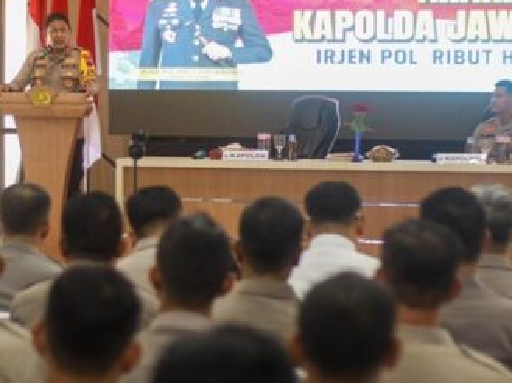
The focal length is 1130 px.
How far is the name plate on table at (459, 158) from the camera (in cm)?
668.0
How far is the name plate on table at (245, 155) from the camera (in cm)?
710.9
